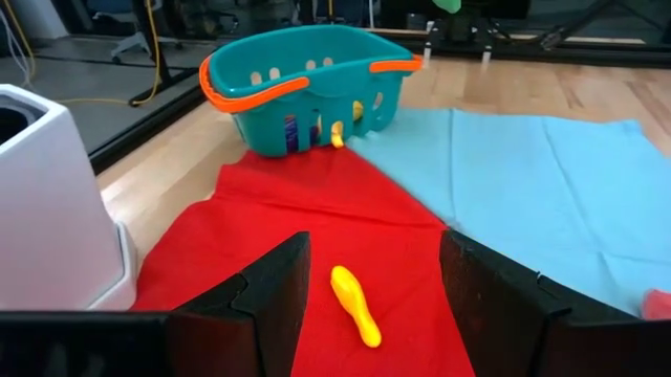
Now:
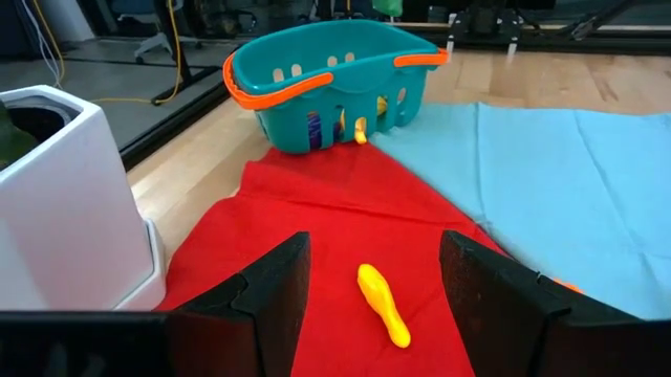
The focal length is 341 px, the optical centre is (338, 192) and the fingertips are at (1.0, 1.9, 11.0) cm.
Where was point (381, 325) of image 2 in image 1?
[353, 325]
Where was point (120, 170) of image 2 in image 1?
[88, 172]
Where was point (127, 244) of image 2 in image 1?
[96, 247]
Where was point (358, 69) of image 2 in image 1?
[334, 74]
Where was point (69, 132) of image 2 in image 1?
[32, 133]
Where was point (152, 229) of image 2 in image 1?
[123, 233]
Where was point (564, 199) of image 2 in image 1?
[531, 202]
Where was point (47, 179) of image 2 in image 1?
[7, 181]
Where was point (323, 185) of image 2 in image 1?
[299, 188]
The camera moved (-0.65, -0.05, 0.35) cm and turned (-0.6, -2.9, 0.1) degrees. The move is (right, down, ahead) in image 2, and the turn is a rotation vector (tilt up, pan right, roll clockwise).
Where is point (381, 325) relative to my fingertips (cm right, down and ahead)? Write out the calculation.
Same point in image 1: (353, 325)
Lens distortion: small
Without the rotation = (353, 325) rotated by (0.6, 2.9, -0.1) degrees = (370, 321)
Shift in x = 370 − 381 = -11 px
Pixels from centre = 370 − 338 = 32 px
Depth = (focal length × move right − pixels from centre × move ahead) / shift = (341 × (-0.65) − 32 × 0.35) / (-11) = (-221.65 − 11.2) / (-11) = -232.85 / (-11) = 21.2 cm
Right of the camera = (x − centre x) × depth / focal length = (381 − 338) × 21.2 / 341 = 2.7 cm
Down from the camera = (y − centre y) × depth / focal length = (325 − 192) × 21.2 / 341 = 8.3 cm
Offset = (right, down, depth) − fingertips = (2.7, 8.3, 21.2) − (1.0, 1.9, 11.0) = (1.7, 6.4, 10.2) cm
If I closed now, would that point be between the fingertips? no
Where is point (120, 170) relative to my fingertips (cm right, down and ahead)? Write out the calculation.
Same point in image 1: (88, 172)
Lens distortion: small
Without the rotation = (88, 172) rotated by (0.6, 2.9, -0.1) degrees = (113, 170)
Shift in x = 113 − 120 = -7 px, too small to triangulate
Depth by eye ≈ 20.3 cm
Right of the camera ≈ -13.2 cm
Down from the camera ≈ -1.3 cm
Offset = (right, down, depth) − fingertips = (-13.2, -1.3, 20.3) − (1.0, 1.9, 11.0) = (-14.2, -3.2, 9.3) cm
If I closed now, would that point be between the fingertips? no
